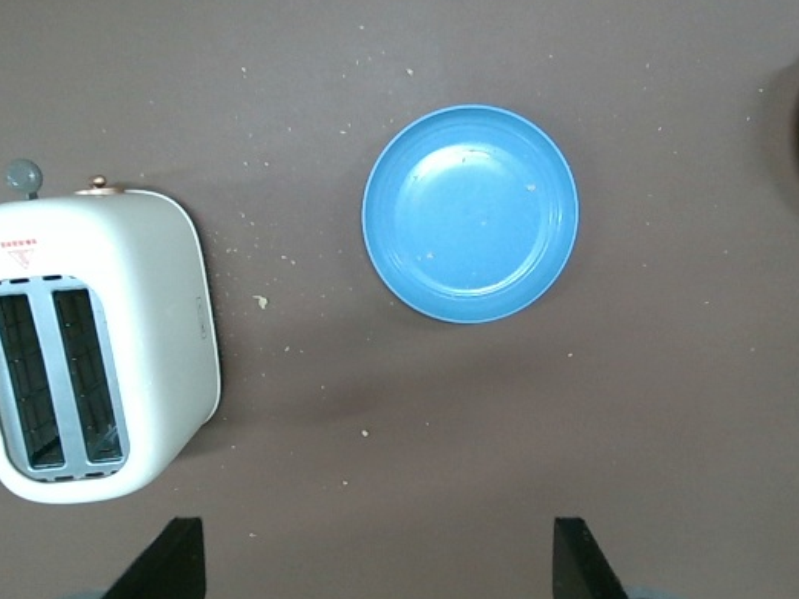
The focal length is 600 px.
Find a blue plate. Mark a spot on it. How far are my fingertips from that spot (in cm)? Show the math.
Where the fingertips would meet: at (381, 529), depth ≈ 16.4 cm
Blue plate: at (469, 206), depth ≈ 55.8 cm
Forward = object depth − fingertip depth = 55.8 − 16.4 = 39.4 cm
Right of the fingertips ≈ 5.8 cm
Down from the fingertips ≈ -15.6 cm
Total distance = √(forward² + right² + down²) = √(39.4² + 5.8² + (-15.6)²) = 42.8 cm
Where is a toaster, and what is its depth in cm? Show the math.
Position in the image: (78, 291)
Edge pixels: (59, 196), (115, 496)
Size in the image = √((115 − 59)² + (496 − 196)²) = 305 px
Physical size ≈ 21.7 cm
Depth = focal length × physical size / size in the image = 600 × 21.7 / 305 = 42.7 cm
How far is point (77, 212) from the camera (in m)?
0.397
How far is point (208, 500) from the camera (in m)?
0.610
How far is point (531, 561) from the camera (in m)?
0.644
